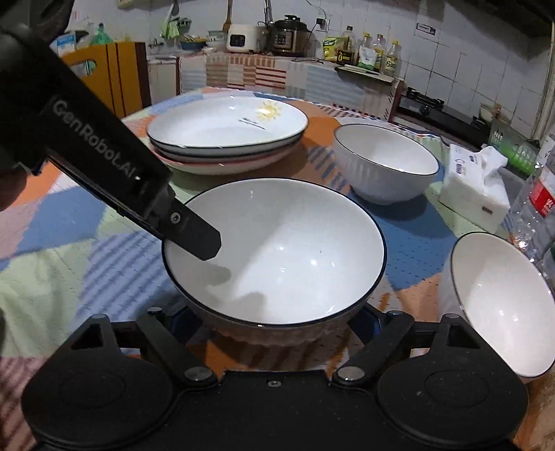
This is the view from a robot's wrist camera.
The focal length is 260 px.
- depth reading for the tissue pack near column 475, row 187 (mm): 238
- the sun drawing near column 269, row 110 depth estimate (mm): 356
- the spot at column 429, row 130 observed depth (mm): 1001
